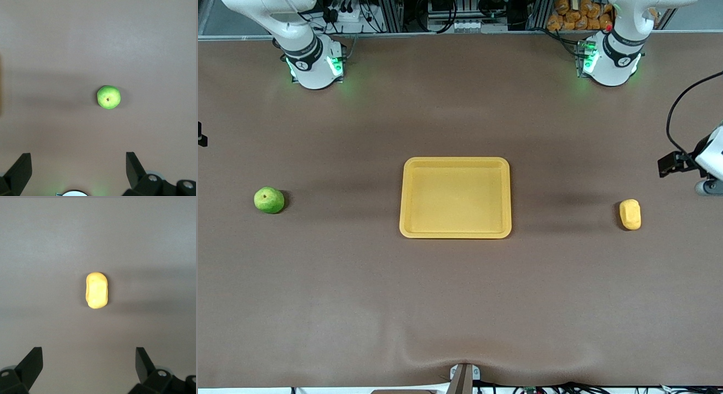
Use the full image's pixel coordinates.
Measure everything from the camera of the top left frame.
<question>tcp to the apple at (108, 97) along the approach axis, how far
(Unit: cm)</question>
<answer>35.4</answer>
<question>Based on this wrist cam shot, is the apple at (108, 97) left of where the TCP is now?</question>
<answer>no</answer>
